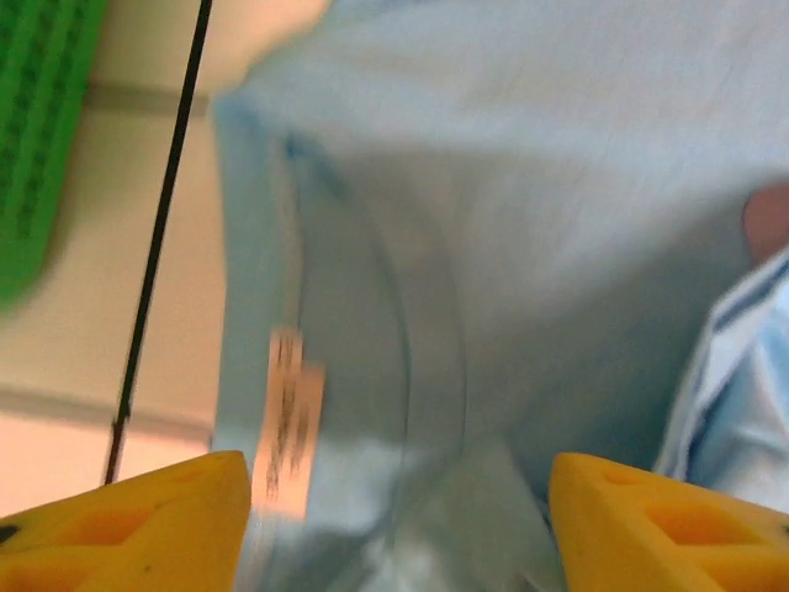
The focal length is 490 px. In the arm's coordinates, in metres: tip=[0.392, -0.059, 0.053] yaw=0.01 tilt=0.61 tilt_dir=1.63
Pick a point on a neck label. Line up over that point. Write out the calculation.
Neck label: at (290, 418)
Where the gripper would land: (404, 443)
Error right in the picture ~ -0.033 m
Error up in the picture ~ 0.007 m
Picture right, in the arm's axes = (cos(yaw), sin(yaw)) = (cos(0.01), sin(0.01)) = (1.000, 0.010)
Picture up, in the arm's axes = (-sin(yaw), cos(yaw)) = (-0.010, 1.000)
Move = error right * picture right + error up * picture up = -0.033 * (1.000, 0.010) + 0.007 * (-0.010, 1.000) = (-0.033, 0.007) m
New position = tip + move = (0.392, -0.059) + (-0.033, 0.007) = (0.359, -0.052) m
Length of the move = sqrt((-0.033)**2 + 0.007**2) = 0.034 m
Lined up before moving (within 0.02 m)? 0.034 >= 0.02, so no
